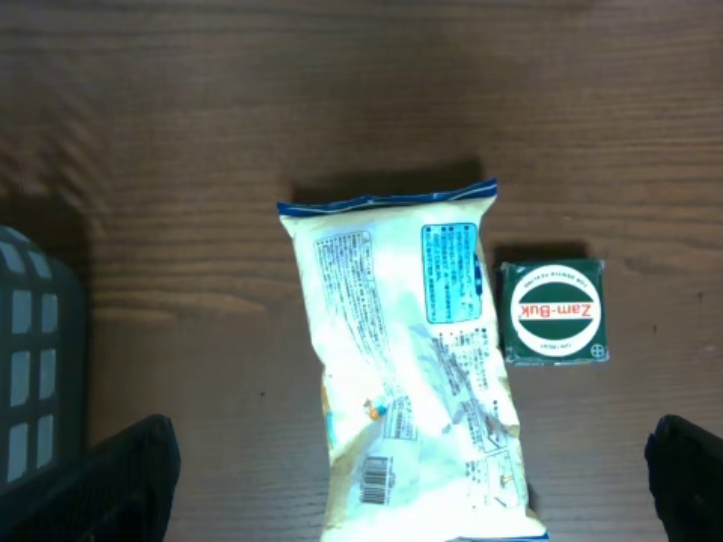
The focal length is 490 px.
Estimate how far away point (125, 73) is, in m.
0.340
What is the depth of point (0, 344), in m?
0.231
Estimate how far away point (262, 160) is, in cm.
33.3
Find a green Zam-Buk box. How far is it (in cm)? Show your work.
Position in the image: (553, 307)
Edges: (500, 315), (604, 310)
Apparent size = √((604 - 500)² + (315 - 310)²) = 104 px
Physical size ≈ 6.3 cm
Depth = focal length · physical size / apparent size = 490 · 6.3 / 104 = 29.7 cm
